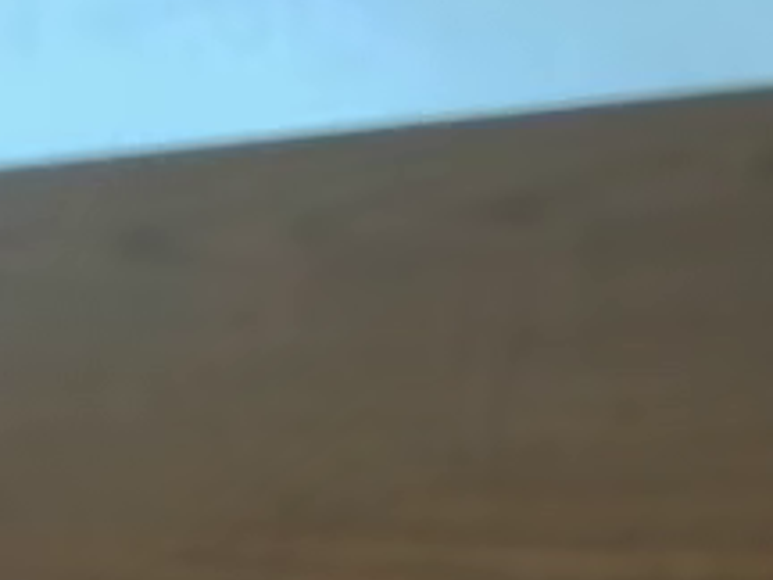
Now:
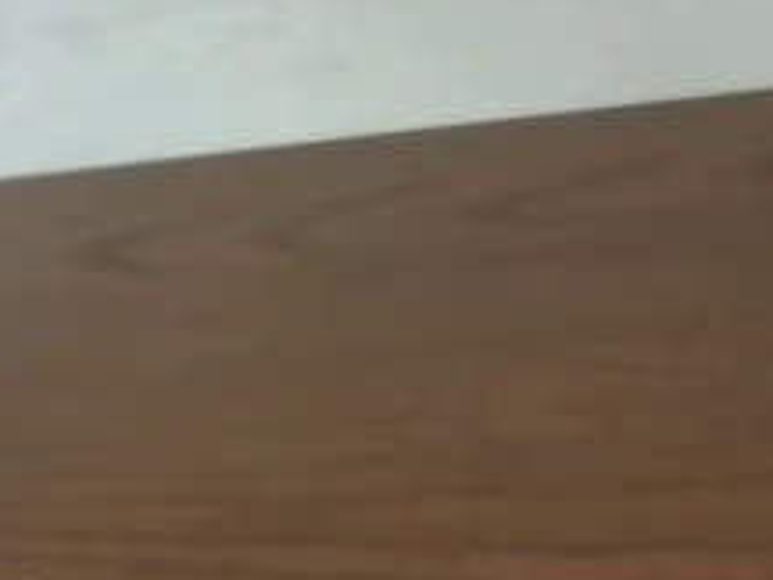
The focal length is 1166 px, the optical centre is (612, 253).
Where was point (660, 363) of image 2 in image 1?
[670, 363]
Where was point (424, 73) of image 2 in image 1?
[443, 67]
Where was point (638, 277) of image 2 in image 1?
[650, 276]
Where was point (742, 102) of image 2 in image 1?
[751, 97]
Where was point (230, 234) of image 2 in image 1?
[258, 225]
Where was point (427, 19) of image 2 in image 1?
[446, 16]
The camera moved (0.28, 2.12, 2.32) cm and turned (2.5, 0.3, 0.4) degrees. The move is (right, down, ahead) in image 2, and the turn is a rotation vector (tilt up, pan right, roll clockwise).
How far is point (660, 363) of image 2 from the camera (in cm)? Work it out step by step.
Match in image 1: (670, 363)
Lens distortion: small
Corrected for the turn = (670, 363) rotated by (-2.5, -0.3, -0.4) degrees = (665, 414)
Disparity in y = 414 - 363 = 51 px
Pixels from centre = 414 - 253 = 161 px
Depth = (focal length * move down - pixels from centre * move ahead) / disparity = (1166 * 2.12 - 161 * 2.32) / 51 = (2471.92 - 373.52) / 51 = 2098.4 / 51 = 41.1 cm
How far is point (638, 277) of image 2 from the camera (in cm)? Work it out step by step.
Match in image 1: (650, 276)
Lens distortion: small
Corrected for the turn = (650, 276) rotated by (-2.5, -0.3, -0.4) degrees = (644, 327)
Disparity in y = 327 - 277 = 50 px
Pixels from centre = 327 - 253 = 74 px
Depth = (focal length * move down - pixels from centre * move ahead) / disparity = (1166 * 2.12 - 74 * 2.32) / 50 = (2471.92 - 171.68) / 50 = 2300.24 / 50 = 46.0 cm
